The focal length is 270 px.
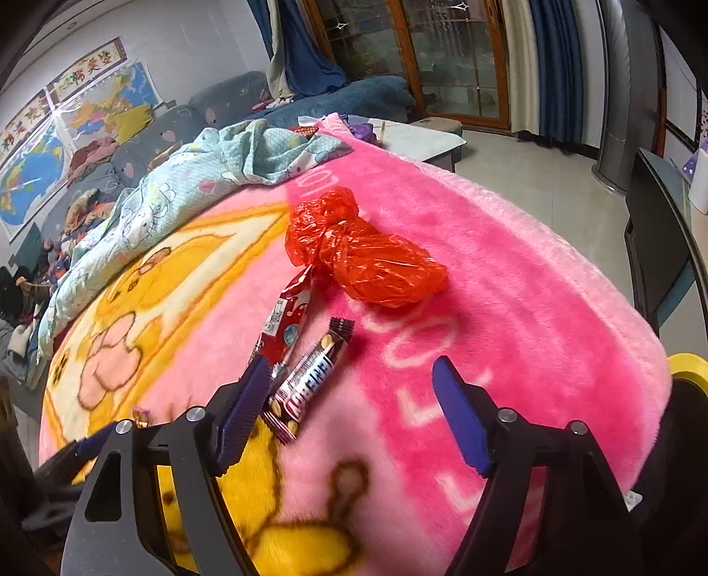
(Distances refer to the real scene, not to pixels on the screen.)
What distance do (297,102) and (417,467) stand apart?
2164 millimetres

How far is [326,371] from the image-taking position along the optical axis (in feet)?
0.485

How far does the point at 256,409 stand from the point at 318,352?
0.061 metres

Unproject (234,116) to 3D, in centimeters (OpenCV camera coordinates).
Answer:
(-115.9, -172.5, 210.2)

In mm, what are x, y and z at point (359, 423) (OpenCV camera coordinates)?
(4, 72, 134)

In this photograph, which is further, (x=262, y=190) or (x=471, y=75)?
(x=471, y=75)

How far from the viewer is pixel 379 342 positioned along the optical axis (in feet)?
0.544

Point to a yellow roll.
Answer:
(690, 368)

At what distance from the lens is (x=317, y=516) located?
0.103 metres

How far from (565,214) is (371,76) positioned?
2.093 m

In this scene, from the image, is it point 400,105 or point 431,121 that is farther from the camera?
point 400,105

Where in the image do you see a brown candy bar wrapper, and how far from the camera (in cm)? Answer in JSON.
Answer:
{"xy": [310, 377], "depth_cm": 14.5}

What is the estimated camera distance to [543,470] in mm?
87

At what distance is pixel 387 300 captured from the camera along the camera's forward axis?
146 millimetres

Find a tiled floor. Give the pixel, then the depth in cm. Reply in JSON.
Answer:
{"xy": [531, 177], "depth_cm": 116.9}

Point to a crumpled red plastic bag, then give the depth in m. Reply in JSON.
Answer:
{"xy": [363, 253], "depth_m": 0.158}

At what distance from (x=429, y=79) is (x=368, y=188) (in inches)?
91.99

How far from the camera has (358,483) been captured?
11.2cm

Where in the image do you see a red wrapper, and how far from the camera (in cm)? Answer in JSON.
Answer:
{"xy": [283, 324], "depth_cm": 17.5}

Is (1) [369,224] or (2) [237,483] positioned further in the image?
(1) [369,224]

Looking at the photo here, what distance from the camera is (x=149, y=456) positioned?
56 mm

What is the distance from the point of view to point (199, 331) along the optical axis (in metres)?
0.212
